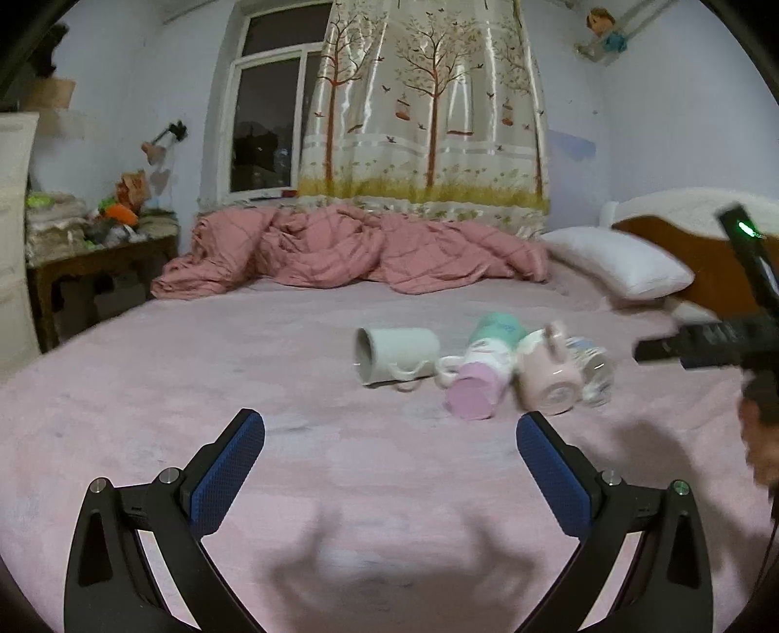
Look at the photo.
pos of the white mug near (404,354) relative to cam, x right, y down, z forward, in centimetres (2.2, 4.0, 40.7)
